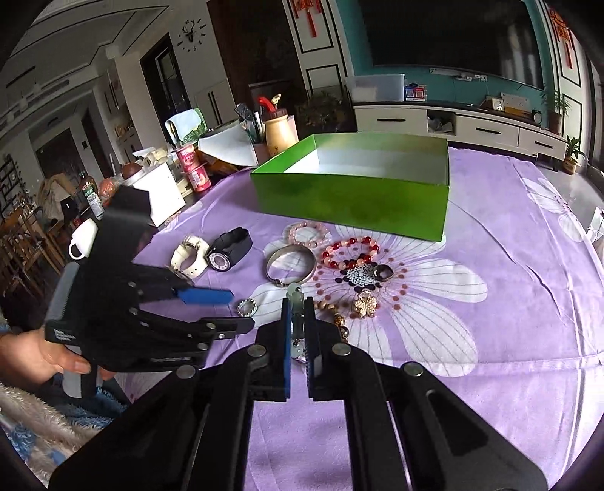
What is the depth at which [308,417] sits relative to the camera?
13.7 centimetres

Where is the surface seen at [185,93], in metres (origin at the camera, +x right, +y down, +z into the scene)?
(-1.576, -2.112, 2.440)

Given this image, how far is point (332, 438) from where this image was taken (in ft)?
0.396

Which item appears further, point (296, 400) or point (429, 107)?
point (429, 107)

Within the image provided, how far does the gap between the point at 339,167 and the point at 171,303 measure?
1.316 ft

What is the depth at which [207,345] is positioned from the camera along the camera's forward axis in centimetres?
14.1

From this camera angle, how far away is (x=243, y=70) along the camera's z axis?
87.80 inches

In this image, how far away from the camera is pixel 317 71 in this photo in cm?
174.9

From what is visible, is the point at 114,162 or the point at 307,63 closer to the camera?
the point at 307,63

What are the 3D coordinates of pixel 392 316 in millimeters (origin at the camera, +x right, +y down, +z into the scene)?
(83, 63, 190)

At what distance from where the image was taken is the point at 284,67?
303.6 centimetres

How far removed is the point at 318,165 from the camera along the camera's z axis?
1.613 feet

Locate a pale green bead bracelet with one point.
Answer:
[295,298]

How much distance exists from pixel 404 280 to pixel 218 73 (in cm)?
301.6

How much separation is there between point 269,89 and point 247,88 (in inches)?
29.49

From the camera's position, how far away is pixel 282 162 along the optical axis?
1.288 ft

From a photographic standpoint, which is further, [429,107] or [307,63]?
[307,63]

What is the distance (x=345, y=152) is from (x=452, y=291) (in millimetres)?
350
